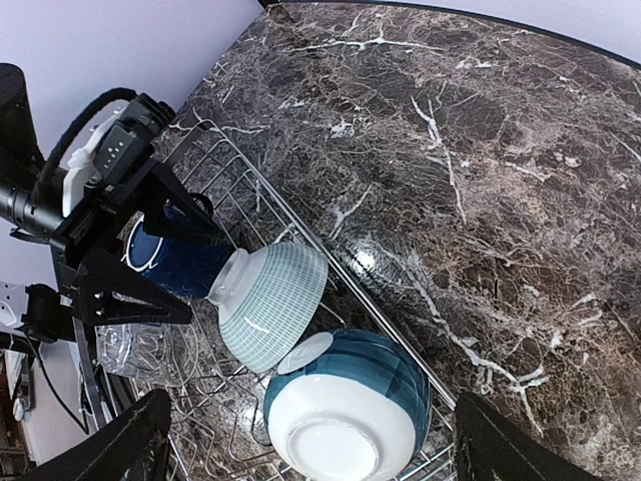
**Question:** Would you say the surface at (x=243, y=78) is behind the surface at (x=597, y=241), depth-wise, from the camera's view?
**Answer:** Yes

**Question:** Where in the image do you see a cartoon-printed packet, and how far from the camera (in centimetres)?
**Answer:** No cartoon-printed packet in view, so I can't say.

